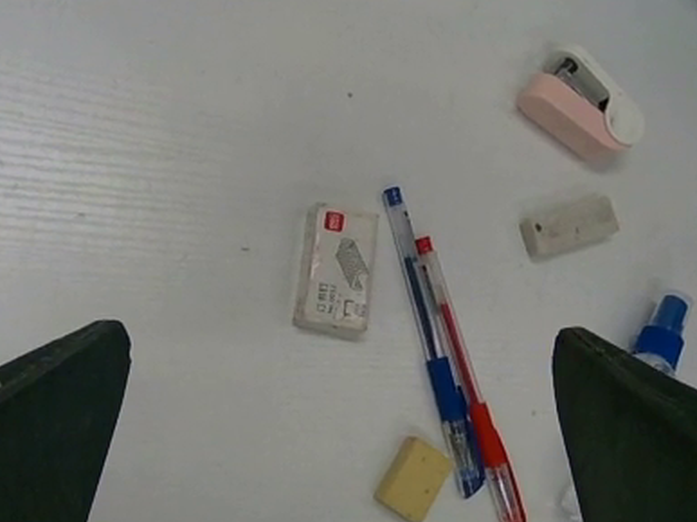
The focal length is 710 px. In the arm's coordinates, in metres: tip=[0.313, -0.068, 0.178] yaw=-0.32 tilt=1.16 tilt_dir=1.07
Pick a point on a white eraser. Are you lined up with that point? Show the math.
White eraser: pixel (337, 270)
Going straight down, the gripper lands at: (202, 384)
Offset right in the image ≈ 0.053 m
Offset up in the image ≈ 0.050 m
Image right, in the arm's axes = (cos(yaw), sin(yaw)) = (cos(-0.32), sin(-0.32)) = (0.949, -0.315)
Image up, in the arm's axes = (-sin(yaw), cos(yaw)) = (0.315, 0.949)
Move = offset right × image right + offset up × image up = 0.053 × (0.949, -0.315) + 0.050 × (0.315, 0.949) = (0.066, 0.031) m
Goal = tip + move = (0.313, -0.068) + (0.066, 0.031) = (0.379, -0.037) m
Distance to move = √(0.066² + 0.031²) = 0.073 m
Lined up (within 0.02 m)? 0.073 ≥ 0.02, so no
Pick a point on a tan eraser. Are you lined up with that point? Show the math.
Tan eraser: pixel (415, 479)
Going straight down, the gripper lands at: (202, 384)
Offset right in the image ≈ 0.093 m
Offset up in the image ≈ -0.039 m
Image right, in the arm's axes = (cos(yaw), sin(yaw)) = (cos(-0.32), sin(-0.32)) = (0.949, -0.315)
Image up, in the arm's axes = (-sin(yaw), cos(yaw)) = (0.315, 0.949)
Move = offset right × image right + offset up × image up = 0.093 × (0.949, -0.315) + (-0.039) × (0.315, 0.949) = (0.076, -0.066) m
Goal = tip + move = (0.313, -0.068) + (0.076, -0.066) = (0.389, -0.134) m
Distance to move = √(0.076² + (-0.066)²) = 0.101 m
Lined up (within 0.02 m)? 0.101 ≥ 0.02, so no
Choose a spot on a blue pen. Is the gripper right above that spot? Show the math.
Blue pen: pixel (424, 337)
Going straight down, the gripper lands at: (202, 384)
Offset right in the image ≈ 0.102 m
Offset up in the image ≈ 0.025 m
Image right, in the arm's axes = (cos(yaw), sin(yaw)) = (cos(-0.32), sin(-0.32)) = (0.949, -0.315)
Image up, in the arm's axes = (-sin(yaw), cos(yaw)) = (0.315, 0.949)
Move = offset right × image right + offset up × image up = 0.102 × (0.949, -0.315) + 0.025 × (0.315, 0.949) = (0.105, -0.008) m
Goal = tip + move = (0.313, -0.068) + (0.105, -0.008) = (0.418, -0.076) m
Distance to move = √(0.105² + (-0.008)²) = 0.105 m
Lined up (within 0.02 m)? 0.105 ≥ 0.02, so no
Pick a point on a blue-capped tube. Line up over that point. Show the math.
Blue-capped tube: pixel (661, 333)
Going straight down, the gripper lands at: (202, 384)
Offset right in the image ≈ 0.228 m
Offset up in the image ≈ 0.030 m
Image right, in the arm's axes = (cos(yaw), sin(yaw)) = (cos(-0.32), sin(-0.32)) = (0.949, -0.315)
Image up, in the arm's axes = (-sin(yaw), cos(yaw)) = (0.315, 0.949)
Move = offset right × image right + offset up × image up = 0.228 × (0.949, -0.315) + 0.030 × (0.315, 0.949) = (0.226, -0.043) m
Goal = tip + move = (0.313, -0.068) + (0.226, -0.043) = (0.539, -0.111) m
Distance to move = √(0.226² + (-0.043)²) = 0.230 m
Lined up before moving (within 0.02 m)? 0.230 ≥ 0.02, so no
